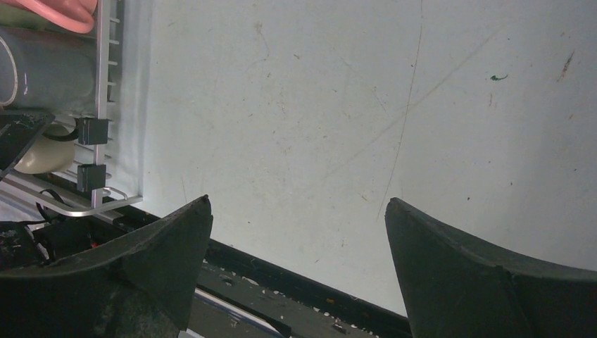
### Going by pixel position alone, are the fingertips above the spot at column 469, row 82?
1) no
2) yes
1

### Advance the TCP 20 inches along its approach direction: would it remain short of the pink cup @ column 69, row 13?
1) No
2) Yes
1

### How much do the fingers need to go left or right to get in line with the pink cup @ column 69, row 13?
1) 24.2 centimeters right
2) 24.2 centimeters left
2

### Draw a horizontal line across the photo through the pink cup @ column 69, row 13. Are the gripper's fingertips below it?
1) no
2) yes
2

